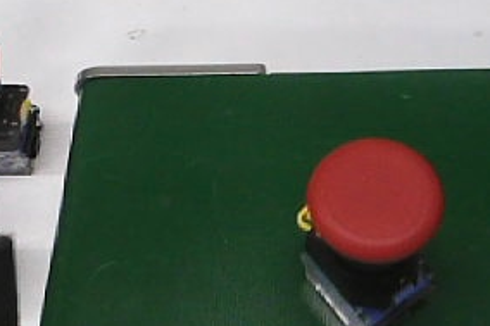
> Would pulling the red button at (375,192) to the right bring it closer to the centre of the photo?
No
> Stitching this image onto the left end of a panorama, would the red button at (375,192) sit nearer the stitch line than the far edge?
Yes
